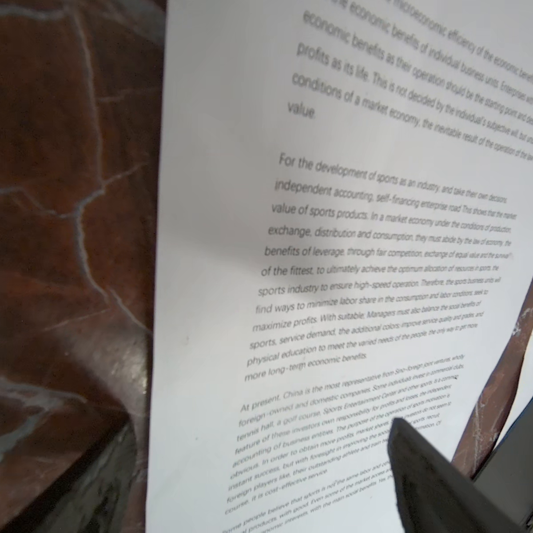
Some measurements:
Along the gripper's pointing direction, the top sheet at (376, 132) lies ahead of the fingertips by 4.6 cm.
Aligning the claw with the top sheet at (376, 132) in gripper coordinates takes 4.0 cm to the right and 8.0 cm up.
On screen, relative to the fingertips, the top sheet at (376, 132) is higher.
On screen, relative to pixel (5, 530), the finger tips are higher.
